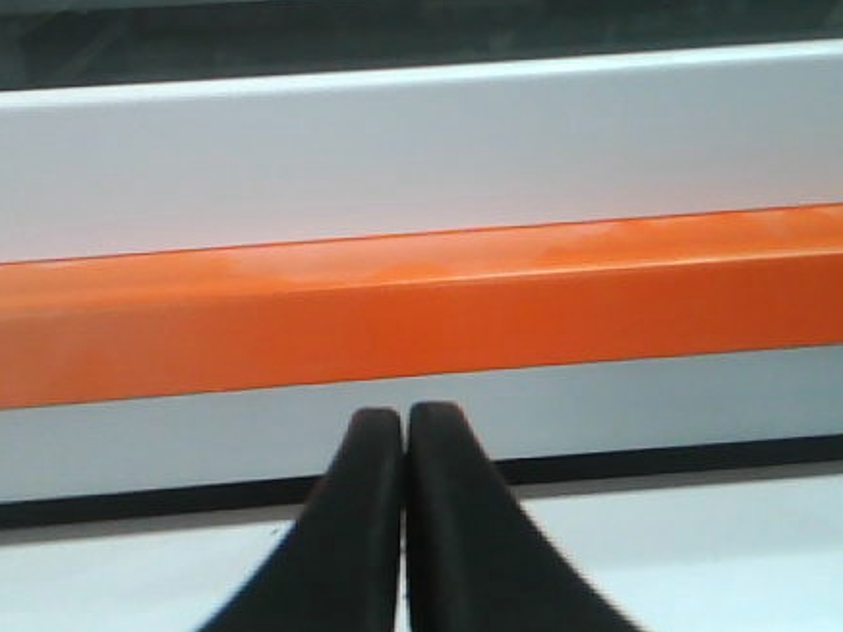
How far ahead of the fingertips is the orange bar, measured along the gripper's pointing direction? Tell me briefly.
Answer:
About 3 inches, forward only.
